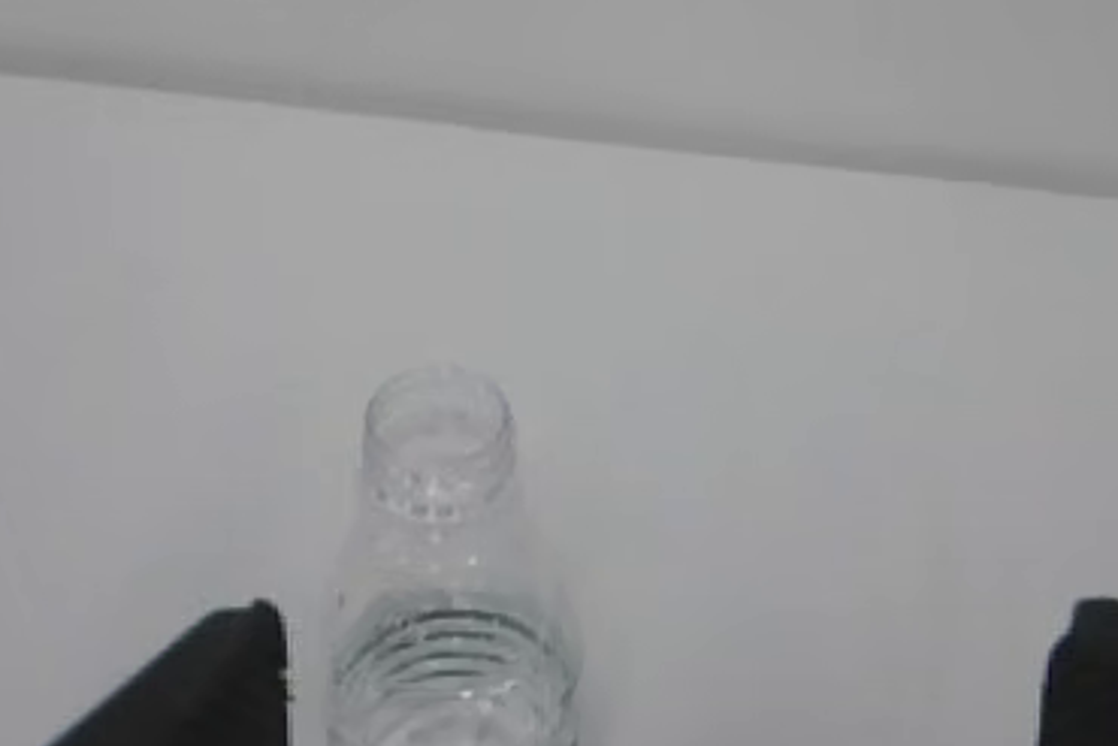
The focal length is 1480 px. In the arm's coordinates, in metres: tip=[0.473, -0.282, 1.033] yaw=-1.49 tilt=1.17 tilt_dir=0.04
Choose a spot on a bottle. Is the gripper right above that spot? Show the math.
Bottle: at (448, 690)
Where the gripper would land: below the image
Offset right in the image ≈ -0.022 m
Offset up in the image ≈ 0.095 m
Image right, in the arm's axes = (cos(yaw), sin(yaw)) = (cos(-1.49), sin(-1.49)) = (0.081, -0.997)
Image up, in the arm's axes = (-sin(yaw), cos(yaw)) = (0.997, 0.081)
Move = offset right × image right + offset up × image up = -0.022 × (0.081, -0.997) + 0.095 × (0.997, 0.081) = (0.093, 0.030) m
Goal = tip + move = (0.473, -0.282) + (0.093, 0.030) = (0.566, -0.252) m
Length of the move = √(0.093² + 0.030²) = 0.098 m
Lined up (within 0.02 m)? 0.098 ≥ 0.02, so no
